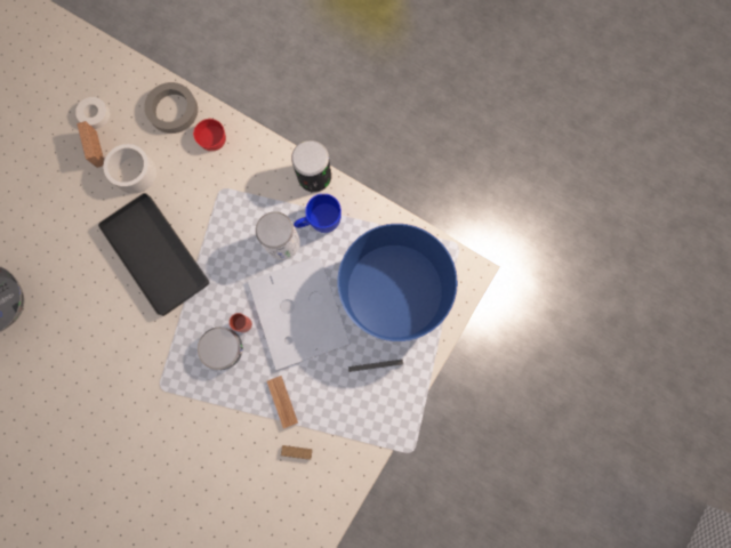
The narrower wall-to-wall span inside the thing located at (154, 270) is 4.6 inches.
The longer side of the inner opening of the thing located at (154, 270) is 9.3 inches.
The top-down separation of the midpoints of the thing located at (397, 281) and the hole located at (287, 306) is 8.8 inches.
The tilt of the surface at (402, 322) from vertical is 90°.
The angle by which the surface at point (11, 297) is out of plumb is 90°.
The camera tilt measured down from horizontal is 79°.
